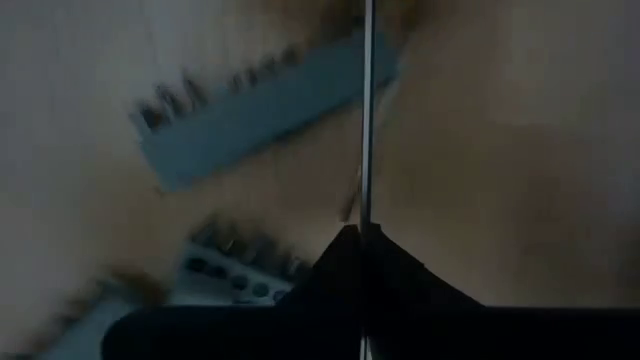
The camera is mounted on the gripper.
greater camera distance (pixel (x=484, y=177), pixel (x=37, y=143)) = pixel (x=484, y=177)
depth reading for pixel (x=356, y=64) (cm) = 10.2
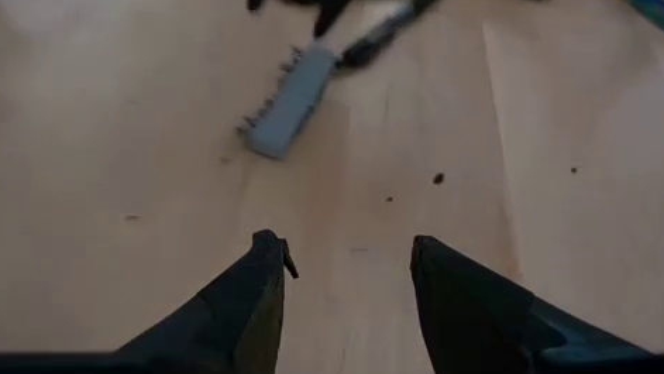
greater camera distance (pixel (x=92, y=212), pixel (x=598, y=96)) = pixel (x=598, y=96)
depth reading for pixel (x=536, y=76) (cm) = 30.5
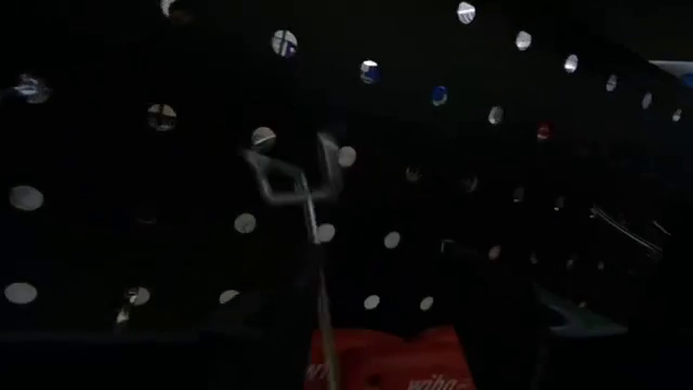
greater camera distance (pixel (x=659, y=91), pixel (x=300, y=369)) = pixel (x=659, y=91)
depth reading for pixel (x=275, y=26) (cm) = 11.2
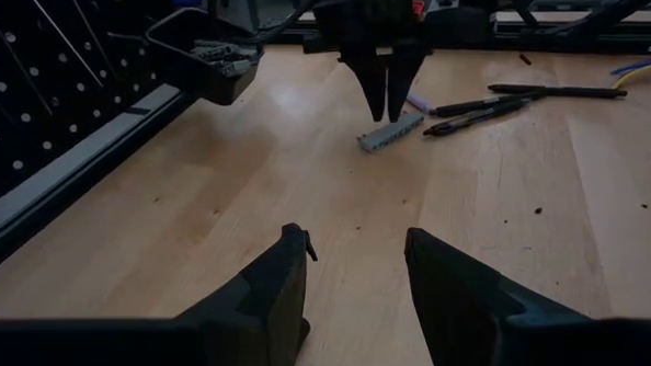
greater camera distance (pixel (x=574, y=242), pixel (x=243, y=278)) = pixel (x=574, y=242)
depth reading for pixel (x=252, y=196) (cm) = 34.9
